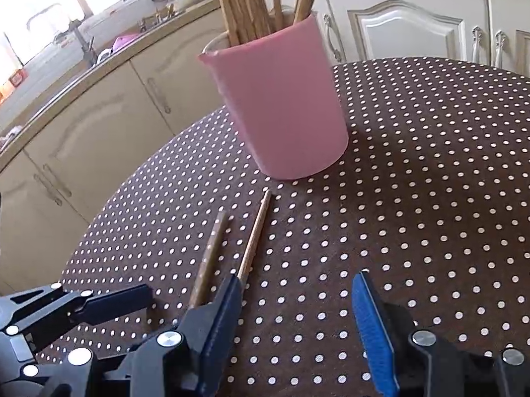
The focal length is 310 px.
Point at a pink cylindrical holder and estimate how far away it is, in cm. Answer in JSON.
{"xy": [274, 81], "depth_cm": 17.5}
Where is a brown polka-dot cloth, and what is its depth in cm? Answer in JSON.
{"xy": [495, 208], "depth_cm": 16.3}
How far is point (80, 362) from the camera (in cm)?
6.1
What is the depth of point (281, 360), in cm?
14.4
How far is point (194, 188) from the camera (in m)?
0.269
